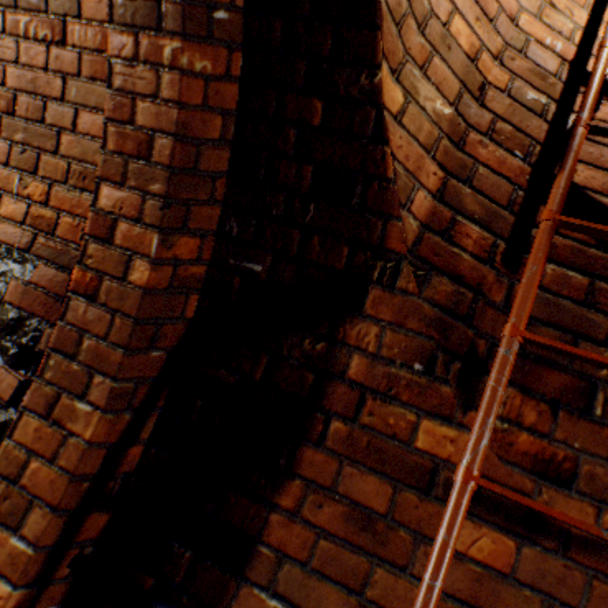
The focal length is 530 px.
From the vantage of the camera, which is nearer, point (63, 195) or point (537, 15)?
point (537, 15)

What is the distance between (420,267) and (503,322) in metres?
0.27

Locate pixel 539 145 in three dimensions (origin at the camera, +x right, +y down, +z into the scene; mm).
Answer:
(745, -499, 1517)

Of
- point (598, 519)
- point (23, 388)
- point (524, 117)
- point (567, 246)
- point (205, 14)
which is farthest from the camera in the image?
point (23, 388)

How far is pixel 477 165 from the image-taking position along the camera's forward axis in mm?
1455

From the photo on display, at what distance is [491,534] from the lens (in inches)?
50.2

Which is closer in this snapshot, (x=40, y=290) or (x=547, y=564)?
(x=547, y=564)

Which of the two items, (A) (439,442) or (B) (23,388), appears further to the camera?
(B) (23,388)

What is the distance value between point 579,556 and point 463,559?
26 cm

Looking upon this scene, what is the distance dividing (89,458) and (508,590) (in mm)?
1096

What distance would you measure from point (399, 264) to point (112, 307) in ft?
2.61

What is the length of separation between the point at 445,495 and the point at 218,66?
127 centimetres

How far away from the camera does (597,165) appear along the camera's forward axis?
1487mm

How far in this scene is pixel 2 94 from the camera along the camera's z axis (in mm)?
2068

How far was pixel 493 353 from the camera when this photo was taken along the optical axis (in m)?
1.36

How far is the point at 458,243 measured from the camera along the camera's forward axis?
1.40 m

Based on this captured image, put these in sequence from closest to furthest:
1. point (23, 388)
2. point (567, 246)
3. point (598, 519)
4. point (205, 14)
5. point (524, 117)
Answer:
point (598, 519), point (205, 14), point (567, 246), point (524, 117), point (23, 388)

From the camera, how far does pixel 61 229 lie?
1981 millimetres

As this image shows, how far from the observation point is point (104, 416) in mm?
1544

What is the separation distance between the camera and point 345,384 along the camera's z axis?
147cm

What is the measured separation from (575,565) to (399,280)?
77 centimetres

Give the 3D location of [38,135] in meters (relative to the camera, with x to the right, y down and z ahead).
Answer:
(-0.93, -0.62, 2.01)

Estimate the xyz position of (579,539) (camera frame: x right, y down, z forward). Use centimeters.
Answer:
(63, 53, 119)
